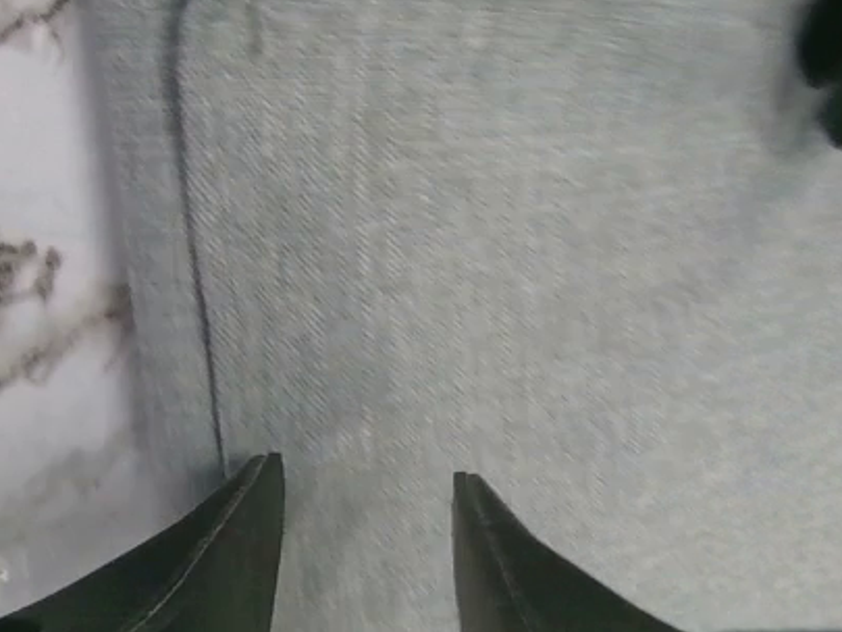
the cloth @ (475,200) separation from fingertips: 7 cm.
